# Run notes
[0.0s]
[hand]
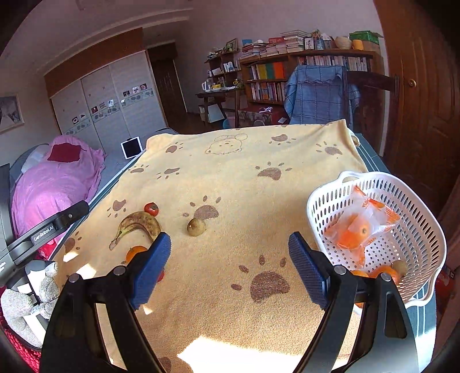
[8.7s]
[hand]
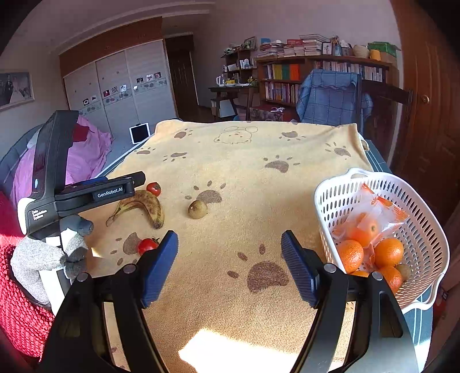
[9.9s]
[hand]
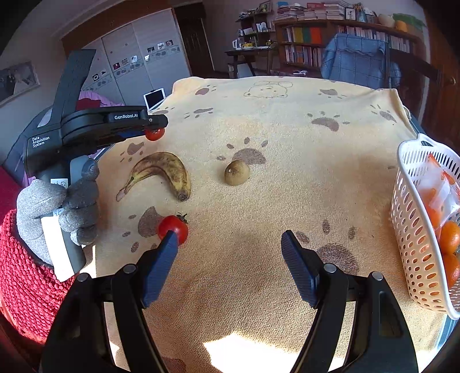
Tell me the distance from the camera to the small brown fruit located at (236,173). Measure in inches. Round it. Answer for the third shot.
About 7 in.
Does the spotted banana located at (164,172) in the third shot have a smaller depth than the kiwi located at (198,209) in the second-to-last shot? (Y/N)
Y.
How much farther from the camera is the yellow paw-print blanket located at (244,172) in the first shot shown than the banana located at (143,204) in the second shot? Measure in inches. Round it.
4 in.
